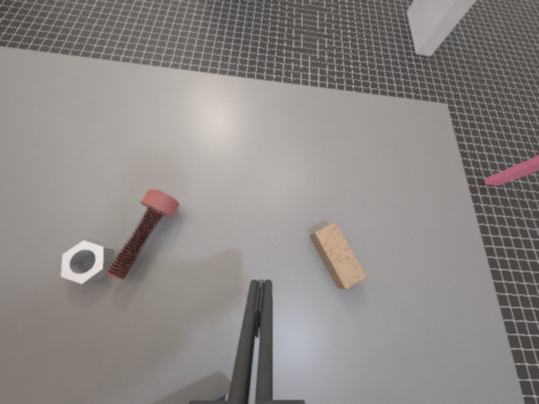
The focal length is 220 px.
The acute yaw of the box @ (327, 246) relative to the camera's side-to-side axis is 64°.
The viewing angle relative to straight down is 20°.
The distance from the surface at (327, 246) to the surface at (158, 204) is 19 centimetres.
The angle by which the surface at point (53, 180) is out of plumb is 90°.
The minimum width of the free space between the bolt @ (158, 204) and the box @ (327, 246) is 16 centimetres.
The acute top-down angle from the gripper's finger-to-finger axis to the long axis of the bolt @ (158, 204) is 67°.
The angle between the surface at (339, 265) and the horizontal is 1°.
